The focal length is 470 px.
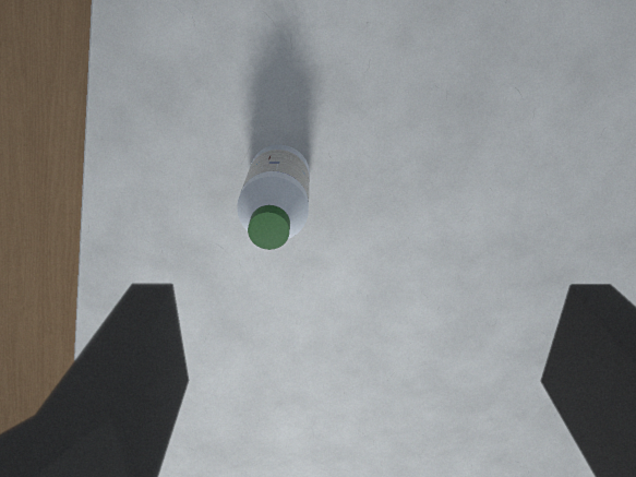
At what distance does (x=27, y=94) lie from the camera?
123.6 centimetres

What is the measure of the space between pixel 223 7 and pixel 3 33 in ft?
3.66

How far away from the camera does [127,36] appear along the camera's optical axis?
0.38 meters

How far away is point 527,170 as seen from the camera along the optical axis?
0.44 m

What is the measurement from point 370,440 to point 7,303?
4.755 feet

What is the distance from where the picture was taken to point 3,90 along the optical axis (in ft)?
4.04

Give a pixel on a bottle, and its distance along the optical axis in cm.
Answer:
(275,197), 34.5 cm

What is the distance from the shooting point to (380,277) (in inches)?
19.49

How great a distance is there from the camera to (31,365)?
5.510 feet

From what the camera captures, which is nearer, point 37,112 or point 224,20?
point 224,20

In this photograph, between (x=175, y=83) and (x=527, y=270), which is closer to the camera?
(x=175, y=83)

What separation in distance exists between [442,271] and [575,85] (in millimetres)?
208

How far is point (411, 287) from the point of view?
50.1 cm

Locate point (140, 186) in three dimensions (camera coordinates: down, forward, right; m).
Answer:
(-0.050, 0.445, -0.169)

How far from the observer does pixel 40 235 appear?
1.43 meters

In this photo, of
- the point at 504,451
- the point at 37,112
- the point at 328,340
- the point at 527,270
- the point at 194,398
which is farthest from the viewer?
the point at 37,112

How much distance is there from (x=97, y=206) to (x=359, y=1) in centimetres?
30.5

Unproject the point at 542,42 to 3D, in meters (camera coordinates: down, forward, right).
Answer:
(-0.162, 0.387, 0.186)
